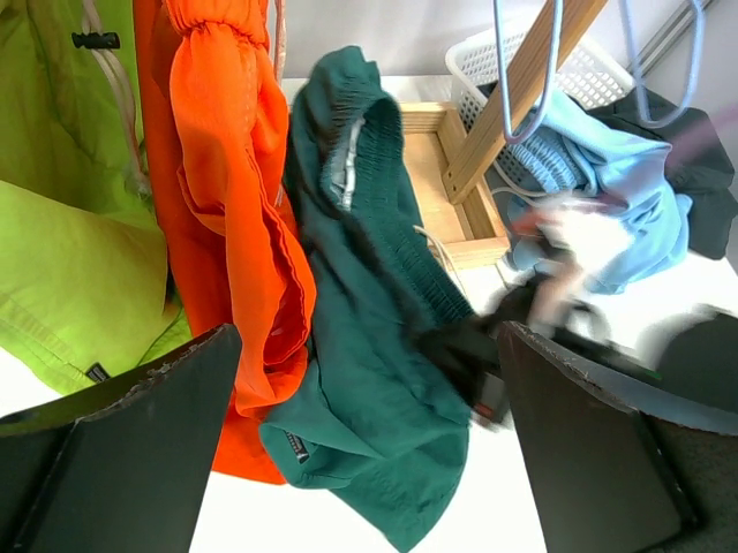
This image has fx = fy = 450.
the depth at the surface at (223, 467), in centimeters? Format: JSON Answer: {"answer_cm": 40.4}
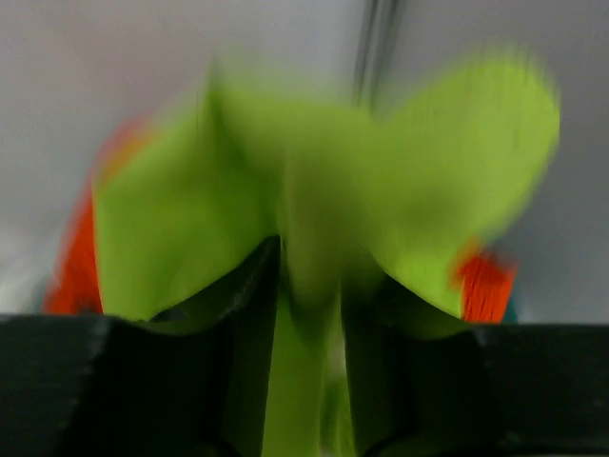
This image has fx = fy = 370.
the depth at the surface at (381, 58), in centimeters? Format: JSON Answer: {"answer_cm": 45.5}
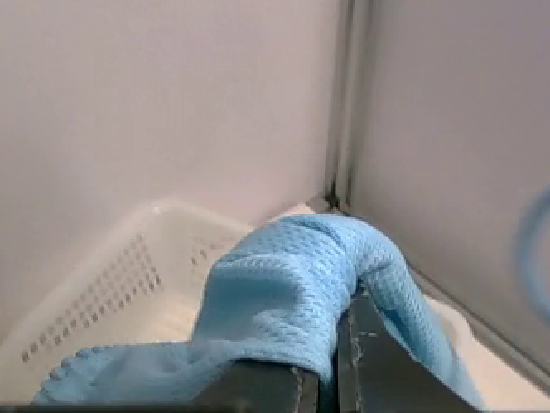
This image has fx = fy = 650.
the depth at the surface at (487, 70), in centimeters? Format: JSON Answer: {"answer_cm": 59.9}
